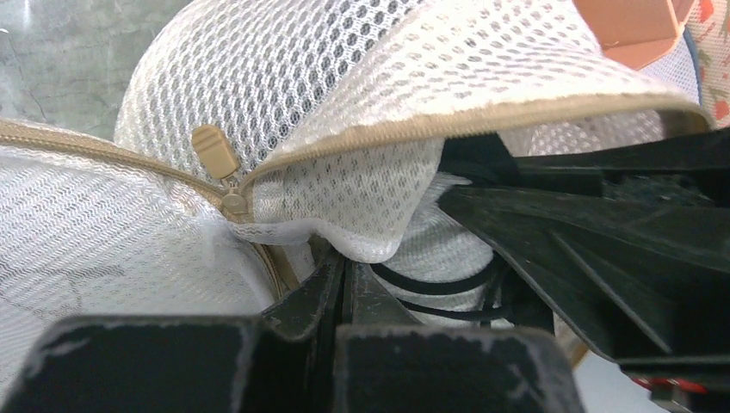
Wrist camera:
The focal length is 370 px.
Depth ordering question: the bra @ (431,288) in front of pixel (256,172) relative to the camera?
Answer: no
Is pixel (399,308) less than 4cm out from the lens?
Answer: no
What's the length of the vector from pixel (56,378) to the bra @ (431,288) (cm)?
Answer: 12.9cm
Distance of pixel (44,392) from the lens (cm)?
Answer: 3.0cm
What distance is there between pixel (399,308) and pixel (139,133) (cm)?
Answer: 11.4cm
